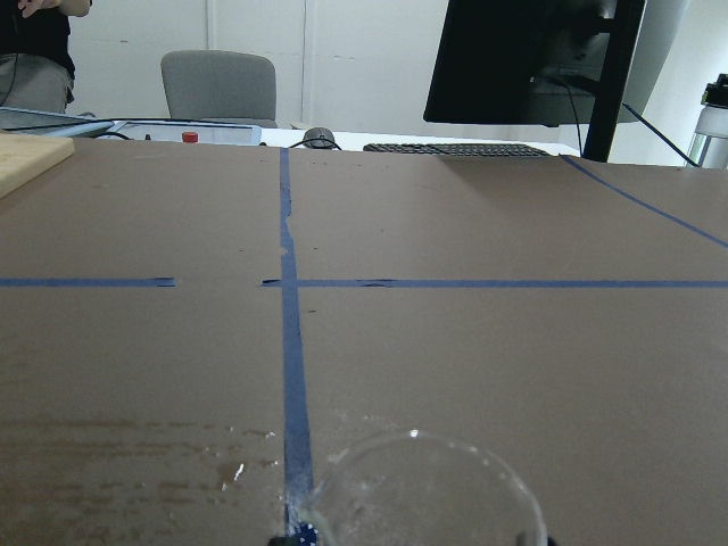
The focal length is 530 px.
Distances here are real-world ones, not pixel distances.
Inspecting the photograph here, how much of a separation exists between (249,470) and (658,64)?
1049 millimetres

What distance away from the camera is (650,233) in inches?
19.89

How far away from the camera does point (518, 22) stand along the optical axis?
74.5 centimetres

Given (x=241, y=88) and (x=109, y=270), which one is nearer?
(x=109, y=270)

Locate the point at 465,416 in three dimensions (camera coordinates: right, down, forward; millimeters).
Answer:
(46, 66, 240)

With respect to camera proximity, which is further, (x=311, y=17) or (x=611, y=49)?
(x=311, y=17)

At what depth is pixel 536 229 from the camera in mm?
490

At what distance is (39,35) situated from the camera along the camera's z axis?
1471 mm

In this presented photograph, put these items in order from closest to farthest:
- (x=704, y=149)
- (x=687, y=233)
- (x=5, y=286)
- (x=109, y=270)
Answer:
(x=5, y=286), (x=109, y=270), (x=687, y=233), (x=704, y=149)

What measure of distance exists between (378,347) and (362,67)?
2437mm

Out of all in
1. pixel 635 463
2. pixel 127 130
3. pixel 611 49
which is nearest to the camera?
pixel 635 463

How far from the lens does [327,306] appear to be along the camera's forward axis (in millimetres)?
322

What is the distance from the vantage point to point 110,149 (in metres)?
0.621

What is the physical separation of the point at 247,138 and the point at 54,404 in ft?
2.985

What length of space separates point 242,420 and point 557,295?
23.7 cm

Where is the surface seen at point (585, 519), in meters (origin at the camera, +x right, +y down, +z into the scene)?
(0.081, 0.091, 0.193)

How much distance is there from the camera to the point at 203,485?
0.193 m

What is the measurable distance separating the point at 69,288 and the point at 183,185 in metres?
0.224

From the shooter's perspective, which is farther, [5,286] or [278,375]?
[5,286]

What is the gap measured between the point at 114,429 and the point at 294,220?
10.62 inches

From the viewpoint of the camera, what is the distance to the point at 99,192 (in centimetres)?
47.8

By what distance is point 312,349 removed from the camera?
0.278 metres

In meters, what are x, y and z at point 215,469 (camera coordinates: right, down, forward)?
(-0.057, 0.075, 0.200)
